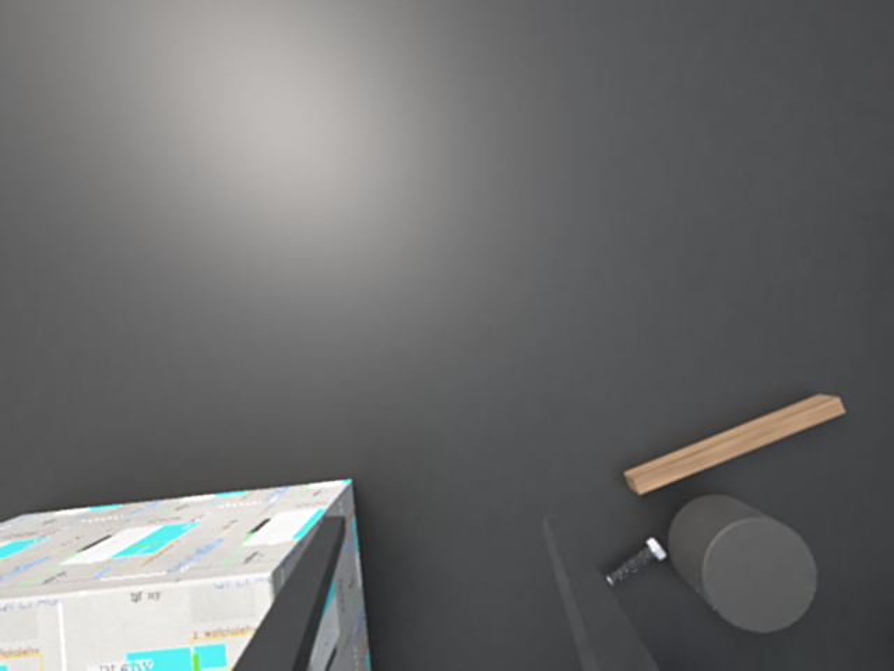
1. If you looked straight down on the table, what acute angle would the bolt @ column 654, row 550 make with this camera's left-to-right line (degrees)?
34
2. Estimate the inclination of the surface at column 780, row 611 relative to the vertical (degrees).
90
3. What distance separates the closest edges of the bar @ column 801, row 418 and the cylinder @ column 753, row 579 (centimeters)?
2
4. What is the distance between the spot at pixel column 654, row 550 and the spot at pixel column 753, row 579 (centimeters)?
4
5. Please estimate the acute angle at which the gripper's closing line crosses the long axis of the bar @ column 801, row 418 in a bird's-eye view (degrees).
22
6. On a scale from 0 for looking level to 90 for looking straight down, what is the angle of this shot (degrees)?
87
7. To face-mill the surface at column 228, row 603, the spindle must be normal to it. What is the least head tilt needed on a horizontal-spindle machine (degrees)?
90
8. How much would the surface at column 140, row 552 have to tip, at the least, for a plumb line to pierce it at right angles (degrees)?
90
